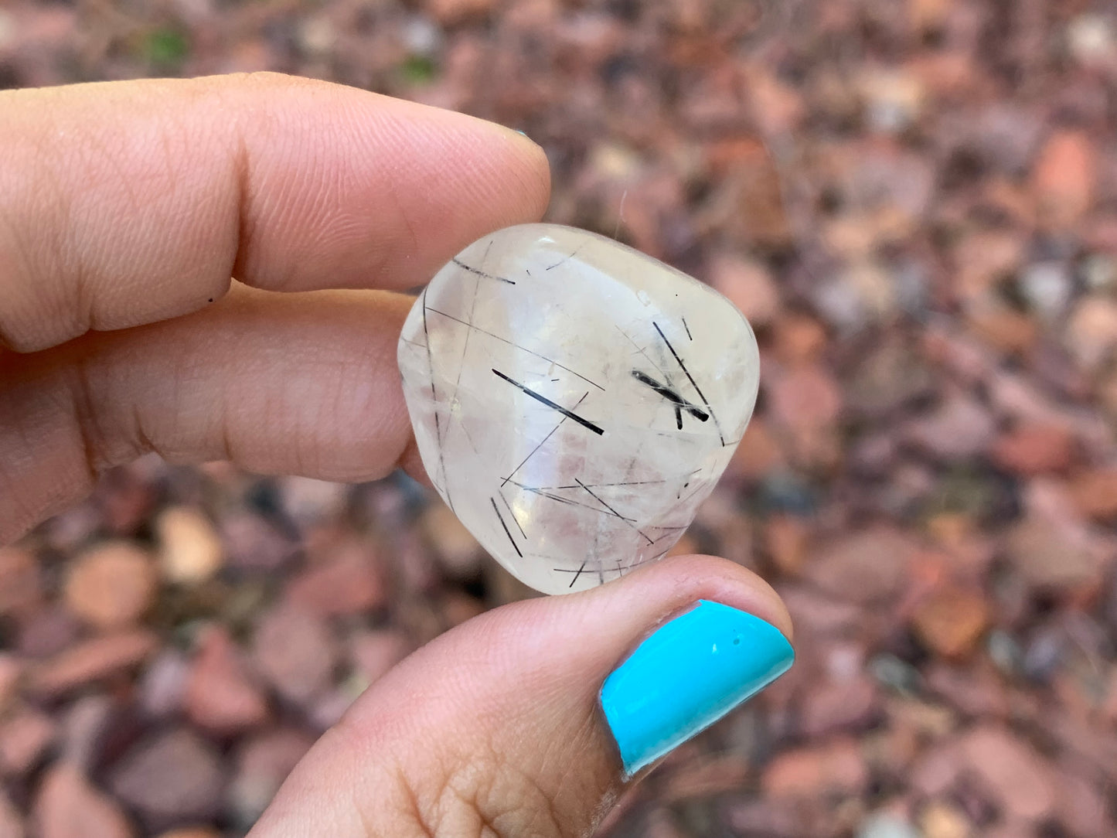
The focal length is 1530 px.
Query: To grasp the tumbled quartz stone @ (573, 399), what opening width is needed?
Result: around 2.8 cm
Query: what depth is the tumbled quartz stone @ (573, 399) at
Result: around 11.5 cm
